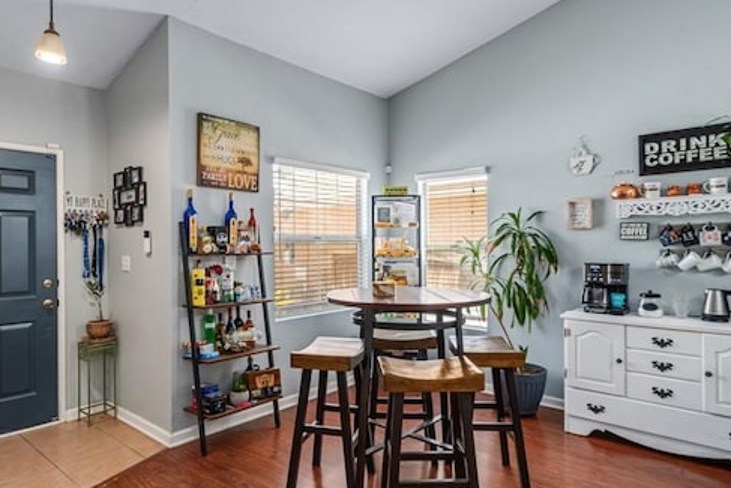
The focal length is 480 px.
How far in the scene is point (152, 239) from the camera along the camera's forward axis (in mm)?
3273

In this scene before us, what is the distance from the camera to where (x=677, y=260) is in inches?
128

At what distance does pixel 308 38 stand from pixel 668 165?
2699 mm

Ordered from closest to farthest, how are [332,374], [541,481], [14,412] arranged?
[541,481], [14,412], [332,374]

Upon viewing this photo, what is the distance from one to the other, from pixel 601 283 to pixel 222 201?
2.75m

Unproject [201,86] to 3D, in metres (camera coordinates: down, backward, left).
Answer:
(-1.07, -3.32, 1.12)

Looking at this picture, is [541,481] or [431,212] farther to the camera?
[431,212]

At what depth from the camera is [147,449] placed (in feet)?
9.92

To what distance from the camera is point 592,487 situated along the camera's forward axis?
8.27 feet

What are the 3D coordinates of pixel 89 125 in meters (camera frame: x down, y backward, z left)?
(-0.91, -3.73, 2.14)

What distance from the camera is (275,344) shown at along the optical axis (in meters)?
3.77

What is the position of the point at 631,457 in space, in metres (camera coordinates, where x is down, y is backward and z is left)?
(1.31, -2.90, -1.63)

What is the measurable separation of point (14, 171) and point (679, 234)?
4577mm

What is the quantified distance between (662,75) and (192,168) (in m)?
3.29

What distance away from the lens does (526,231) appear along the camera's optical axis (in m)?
4.01

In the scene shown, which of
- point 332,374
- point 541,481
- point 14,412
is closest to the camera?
point 541,481

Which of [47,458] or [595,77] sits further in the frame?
[595,77]

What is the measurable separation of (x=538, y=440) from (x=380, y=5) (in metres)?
3.15

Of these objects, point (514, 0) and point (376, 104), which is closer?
point (514, 0)

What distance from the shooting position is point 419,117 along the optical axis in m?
4.78

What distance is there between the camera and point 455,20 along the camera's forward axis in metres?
3.82

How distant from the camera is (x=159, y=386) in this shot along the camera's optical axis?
320 centimetres

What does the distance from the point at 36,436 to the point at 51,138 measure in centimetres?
214
